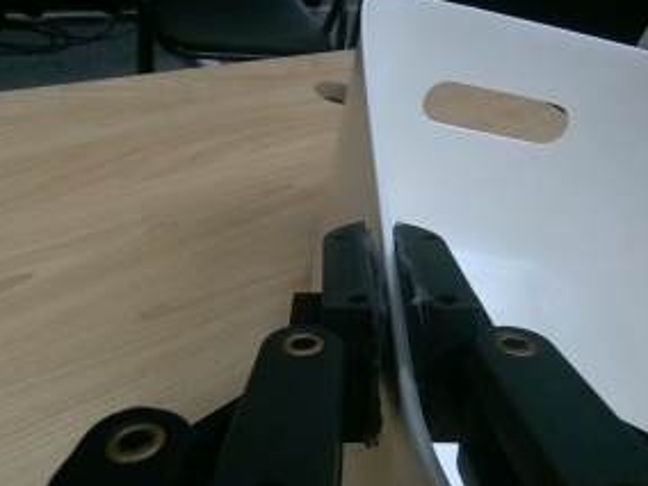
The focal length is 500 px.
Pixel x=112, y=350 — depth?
233mm
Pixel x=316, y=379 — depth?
66mm
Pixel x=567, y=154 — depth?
281mm
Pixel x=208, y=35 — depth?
977mm
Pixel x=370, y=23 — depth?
234mm
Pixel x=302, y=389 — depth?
65mm
